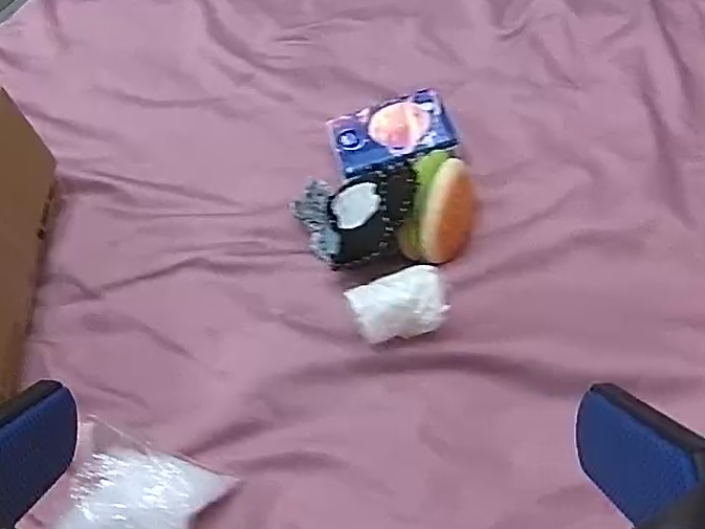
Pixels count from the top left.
Operator: Between saying the bag at pixel (x=140, y=506) is on the photo's right and saying it is on the photo's left, which is accurate, the first or the second?
(A) the second
(B) the first
Robot: (A)
Operator: If the image is covered over from the bottom upward, is the black-and-white soft toy at pixel (x=357, y=221) hidden before the blue tissue pack at pixel (x=390, y=131)?
(A) yes
(B) no
Robot: (A)
